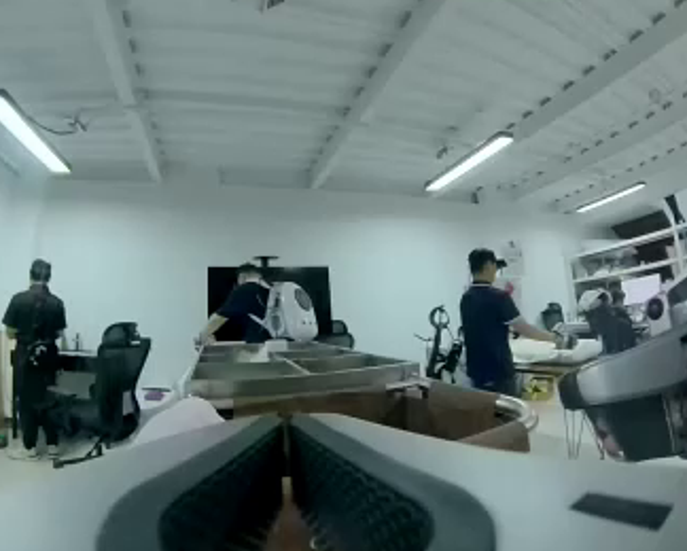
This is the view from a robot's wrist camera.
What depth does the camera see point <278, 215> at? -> ~376.7 centimetres
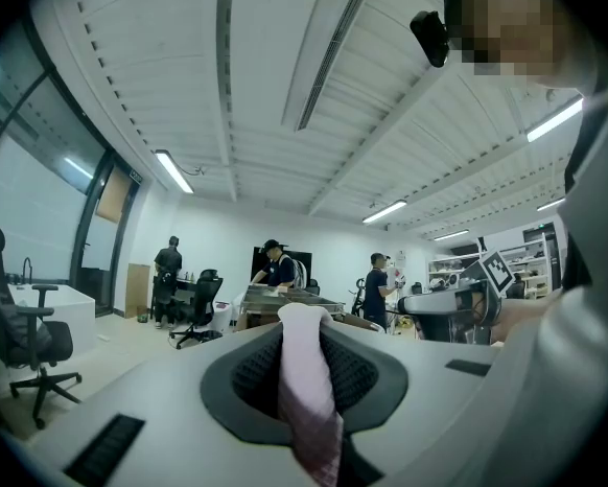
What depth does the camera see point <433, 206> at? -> ~339.7 centimetres
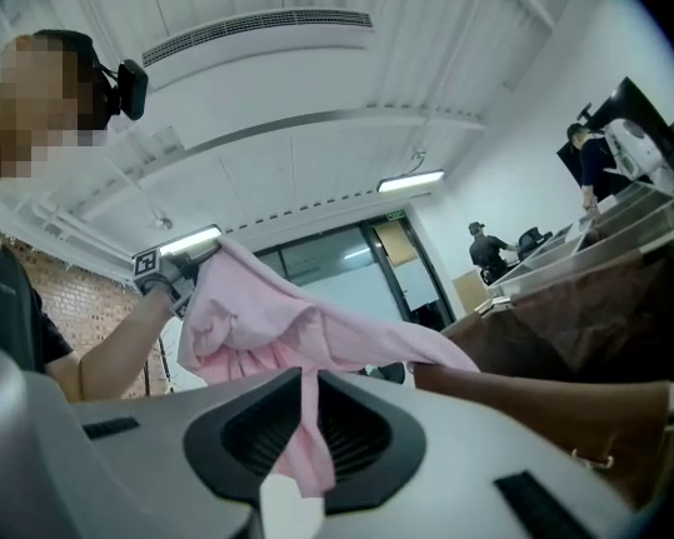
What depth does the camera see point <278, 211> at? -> ~276.9 centimetres
